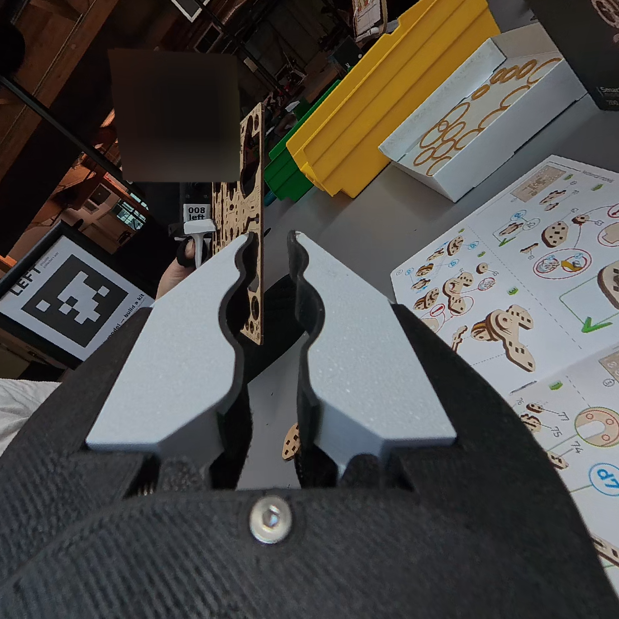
**Question:** Give the range difference of the point at (278, 211) relative to the point at (465, 331). Answer in a sentence.
**Answer:** Depth difference is 62.2 centimeters.

**Question:** How far apart, point to point, are the point at (417, 441) and the open instruction booklet near (571, 325)? Tell me briefly.
**Answer:** roughly 14.8 centimeters

**Question:** Depth comparison between the open instruction booklet near (571, 325) and the point at (529, 178): which is farther? Tell me briefly.
**Answer:** Looks like the point at (529, 178).

**Question:** How much distance separates the camera from the point at (255, 430)? Tell me briefly.
**Answer:** 33.0 centimeters or so.

